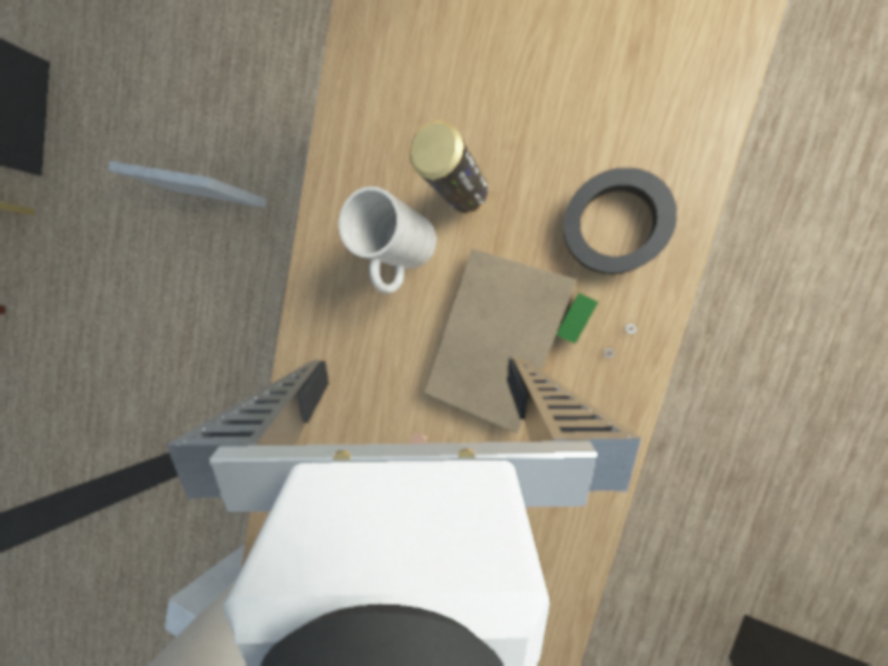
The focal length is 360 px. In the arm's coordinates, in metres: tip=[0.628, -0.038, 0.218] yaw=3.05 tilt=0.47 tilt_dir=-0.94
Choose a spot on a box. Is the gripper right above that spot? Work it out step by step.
Box: pixel (496, 332)
Going straight down, the gripper lands at: (507, 333)
Error right in the image ≈ -0.012 m
Error up in the image ≈ 0.002 m
Image right, in the arm's axes = (cos(yaw), sin(yaw)) = (cos(3.05), sin(3.05)) = (-0.996, 0.091)
Image up, in the arm's axes = (-sin(yaw), cos(yaw)) = (-0.091, -0.996)
Move = error right * image right + error up * image up = -0.012 * (-0.996, 0.091) + 0.002 * (-0.091, -0.996) = (0.012, -0.003) m
New position = tip + move = (0.628, -0.038) + (0.012, -0.003) = (0.640, -0.041) m
Distance to move = sqrt(0.012^2 + (-0.003)^2) = 0.012 m
Lined up (within 0.02 m)? 0.012 < 0.02, so yes
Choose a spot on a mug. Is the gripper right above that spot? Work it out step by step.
Mug: pixel (377, 229)
Going straight down, the gripper lands at: (507, 333)
Error right in the image ≈ -0.167 m
Error up in the image ≈ 0.134 m
Image right, in the arm's axes = (cos(yaw), sin(yaw)) = (cos(3.05), sin(3.05)) = (-0.996, 0.091)
Image up, in the arm's axes = (-sin(yaw), cos(yaw)) = (-0.091, -0.996)
Move = error right * image right + error up * image up = -0.167 * (-0.996, 0.091) + 0.134 * (-0.091, -0.996) = (0.154, -0.149) m
New position = tip + move = (0.628, -0.038) + (0.154, -0.149) = (0.782, -0.187) m
Distance to move = sqrt(0.154^2 + (-0.149)^2) = 0.214 m
Lined up (within 0.02 m)? 0.214 >= 0.02, so no
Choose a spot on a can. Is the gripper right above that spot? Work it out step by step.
Can: pixel (448, 167)
Going straight down, the gripper lands at: (507, 333)
Error right in the image ≈ -0.039 m
Error up in the image ≈ 0.160 m
Image right, in the arm's axes = (cos(yaw), sin(yaw)) = (cos(3.05), sin(3.05)) = (-0.996, 0.091)
Image up, in the arm's axes = (-sin(yaw), cos(yaw)) = (-0.091, -0.996)
Move = error right * image right + error up * image up = -0.039 * (-0.996, 0.091) + 0.160 * (-0.091, -0.996) = (0.024, -0.163) m
New position = tip + move = (0.628, -0.038) + (0.024, -0.163) = (0.652, -0.201) m
Distance to move = sqrt(0.024^2 + (-0.163)^2) = 0.165 m
Lined up (within 0.02 m)? 0.165 >= 0.02, so no
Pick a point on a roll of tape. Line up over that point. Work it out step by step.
Roll of tape: pixel (626, 184)
Going straight down, the gripper lands at: (507, 333)
Error right in the image ≈ 0.128 m
Error up in the image ≈ 0.160 m
Image right, in the arm's axes = (cos(yaw), sin(yaw)) = (cos(3.05), sin(3.05)) = (-0.996, 0.091)
Image up, in the arm's axes = (-sin(yaw), cos(yaw)) = (-0.091, -0.996)
Move = error right * image right + error up * image up = 0.128 * (-0.996, 0.091) + 0.160 * (-0.091, -0.996) = (-0.142, -0.148) m
New position = tip + move = (0.628, -0.038) + (-0.142, -0.148) = (0.486, -0.186) m
Distance to move = sqrt((-0.142)^2 + (-0.148)^2) = 0.205 m
Lined up before moving (within 0.02 m)? 0.205 >= 0.02, so no
